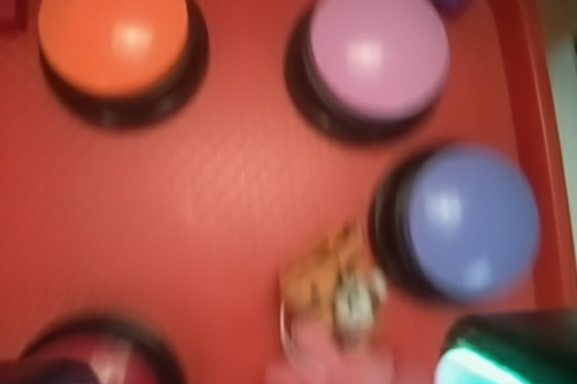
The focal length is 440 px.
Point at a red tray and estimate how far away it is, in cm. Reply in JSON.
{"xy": [22, 215], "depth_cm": 21.2}
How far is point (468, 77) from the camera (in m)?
0.246
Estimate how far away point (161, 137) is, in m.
0.223
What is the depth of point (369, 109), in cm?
20.6
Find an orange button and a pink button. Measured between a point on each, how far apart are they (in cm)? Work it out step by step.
Orange button: at (114, 10), depth ≈ 19.7 cm
Pink button: at (379, 47), depth ≈ 20.7 cm
Offset across the image ≈ 12.3 cm
Depth offset = 20.7 - 19.7 = 1.0 cm
Distance = √(offset across the image² + depth offset²) = √(12.3² + 1.0²) = 12.3 cm
